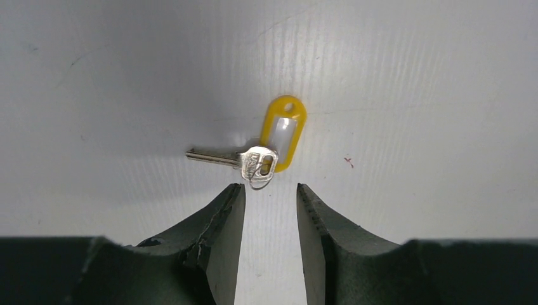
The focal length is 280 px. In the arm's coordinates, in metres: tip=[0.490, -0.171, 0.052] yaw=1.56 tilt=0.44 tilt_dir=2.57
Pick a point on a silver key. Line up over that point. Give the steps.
Silver key: at (256, 161)
Spot straight below the gripper: (260, 164)
Gap right in the image ≈ -0.002 m
Gap up in the image ≈ 0.002 m
Image right, in the arm's axes = (cos(yaw), sin(yaw)) = (cos(1.56), sin(1.56)) = (0.011, 1.000)
Image up, in the arm's axes = (-sin(yaw), cos(yaw)) = (-1.000, 0.011)
Move = gap right × image right + gap up × image up = -0.002 × (0.011, 1.000) + 0.002 × (-1.000, 0.011) = (-0.002, -0.002) m
New position = tip + move = (0.490, -0.171) + (-0.002, -0.002) = (0.488, -0.173) m
Distance to move = √((-0.002)² + (-0.002)²) = 0.003 m
Already lined up (within 0.02 m)? 0.003 < 0.02, so yes
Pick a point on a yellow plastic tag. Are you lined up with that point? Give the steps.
Yellow plastic tag: at (286, 110)
Spot straight below the gripper: (260, 164)
Gap right in the image ≈ 0.016 m
Gap up in the image ≈ 0.034 m
Image right, in the arm's axes = (cos(yaw), sin(yaw)) = (cos(1.56), sin(1.56)) = (0.011, 1.000)
Image up, in the arm's axes = (-sin(yaw), cos(yaw)) = (-1.000, 0.011)
Move = gap right × image right + gap up × image up = 0.016 × (0.011, 1.000) + 0.034 × (-1.000, 0.011) = (-0.034, 0.016) m
New position = tip + move = (0.490, -0.171) + (-0.034, 0.016) = (0.456, -0.155) m
Distance to move = √((-0.034)² + 0.016²) = 0.038 m
Lined up (within 0.02 m)? 0.038 ≥ 0.02, so no
